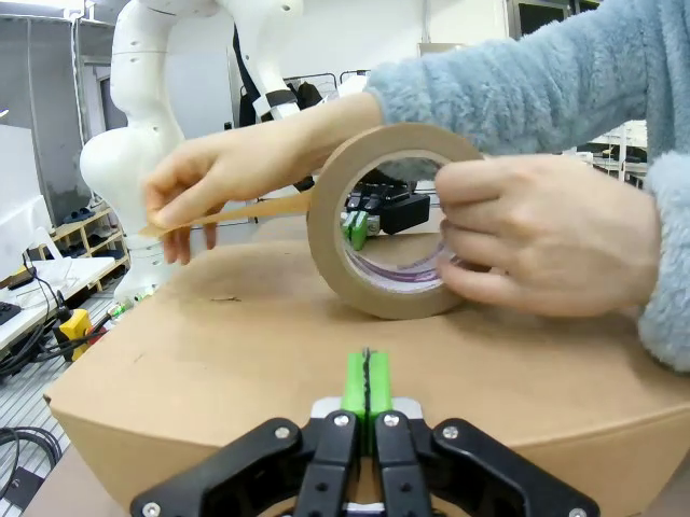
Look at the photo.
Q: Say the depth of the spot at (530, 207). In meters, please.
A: ~0.158 meters
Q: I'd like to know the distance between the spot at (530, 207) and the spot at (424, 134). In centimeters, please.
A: ~6.9 centimeters
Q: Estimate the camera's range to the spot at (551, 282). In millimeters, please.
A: ~159 millimeters
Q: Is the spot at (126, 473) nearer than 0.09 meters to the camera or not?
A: No
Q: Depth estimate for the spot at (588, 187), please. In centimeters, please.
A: ~14.9 centimeters
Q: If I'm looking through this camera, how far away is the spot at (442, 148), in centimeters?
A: ~19.4 centimeters
